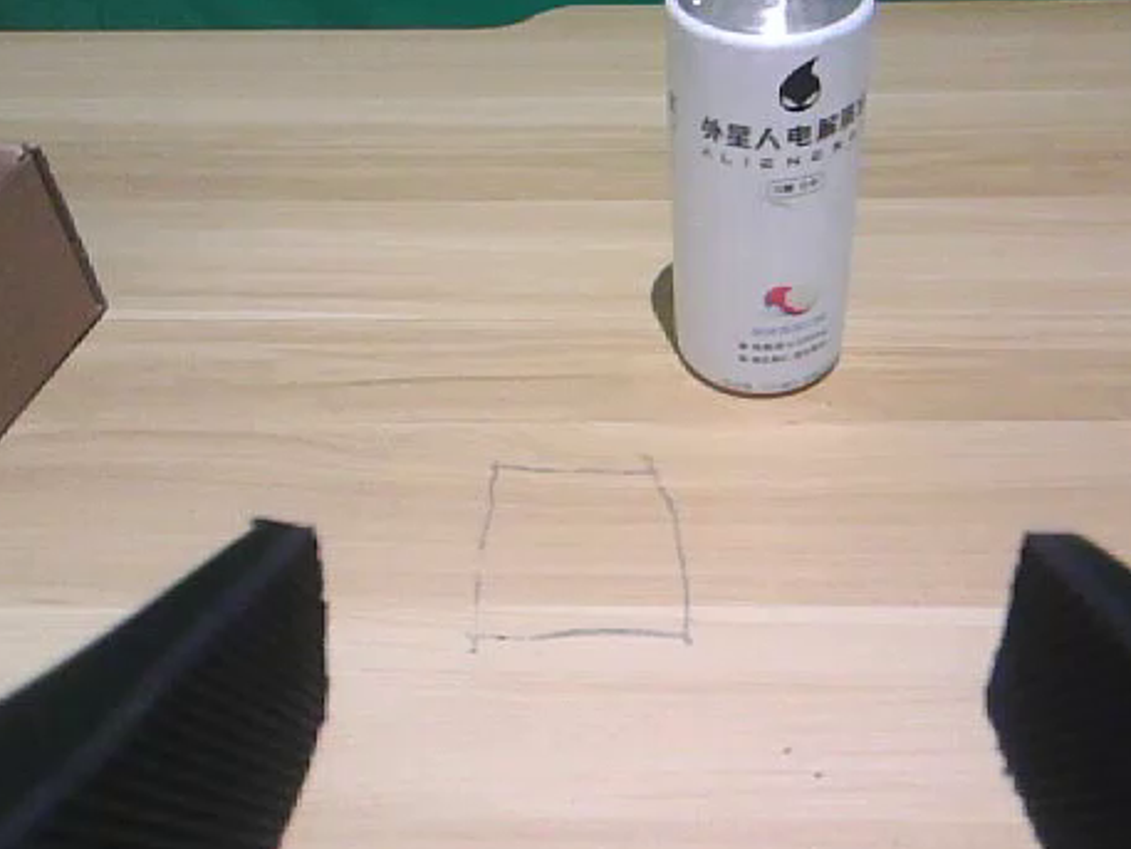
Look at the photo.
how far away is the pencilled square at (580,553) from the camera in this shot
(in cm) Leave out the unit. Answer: 40.8
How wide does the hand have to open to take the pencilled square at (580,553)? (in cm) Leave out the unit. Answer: 6.9
